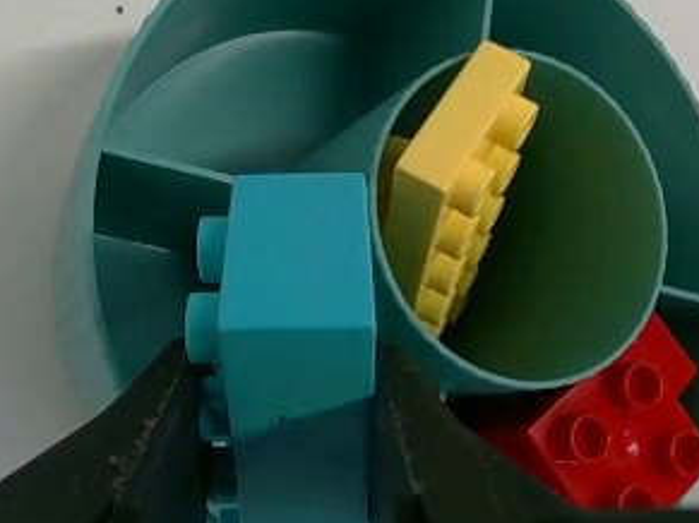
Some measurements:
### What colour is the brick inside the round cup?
Yellow

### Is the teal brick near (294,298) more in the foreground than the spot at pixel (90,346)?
Yes.

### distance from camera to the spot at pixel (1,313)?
241 millimetres.

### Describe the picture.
A dark gripper holds a blue toy brick over a round teal container with compartments, with a yellow brick in its central cup and a red brick at the lower right.

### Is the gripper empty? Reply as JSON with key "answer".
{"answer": "no"}

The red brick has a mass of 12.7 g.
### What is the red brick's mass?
12.7 g

